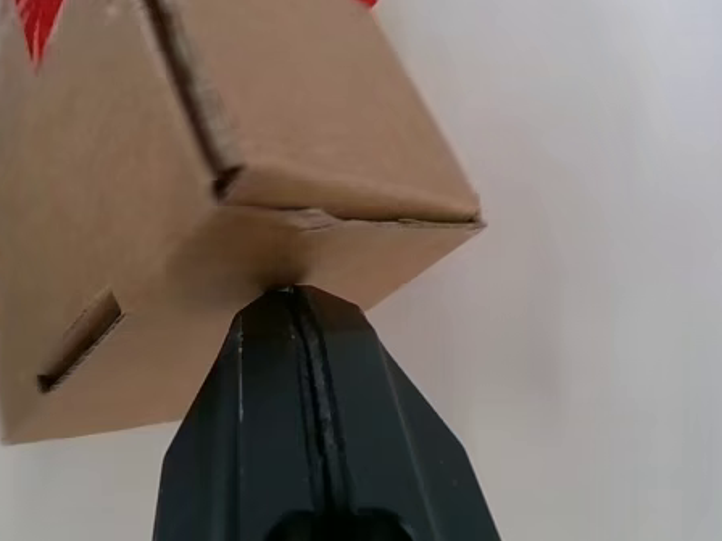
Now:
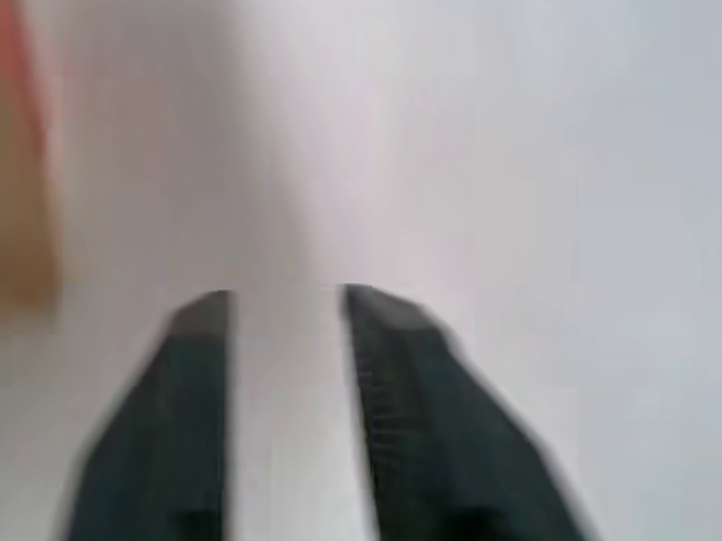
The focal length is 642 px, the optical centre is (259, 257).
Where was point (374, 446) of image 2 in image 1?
on the gripper
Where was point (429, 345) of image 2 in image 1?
on the gripper
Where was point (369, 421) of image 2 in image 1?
on the gripper
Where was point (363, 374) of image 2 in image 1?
on the gripper
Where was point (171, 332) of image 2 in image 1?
on the gripper
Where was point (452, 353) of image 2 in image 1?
on the gripper
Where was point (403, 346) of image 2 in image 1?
on the gripper
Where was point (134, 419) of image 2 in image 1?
on the gripper
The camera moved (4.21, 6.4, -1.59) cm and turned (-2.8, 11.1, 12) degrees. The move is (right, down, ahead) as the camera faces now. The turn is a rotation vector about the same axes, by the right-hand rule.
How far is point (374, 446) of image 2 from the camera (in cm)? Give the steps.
In image 1: it moves with the camera, so can't triangulate
Depth by eye ≈ 7.6 cm
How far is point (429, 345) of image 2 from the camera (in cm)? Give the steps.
In image 1: it moves with the camera, so can't triangulate
Depth by eye ≈ 7.5 cm
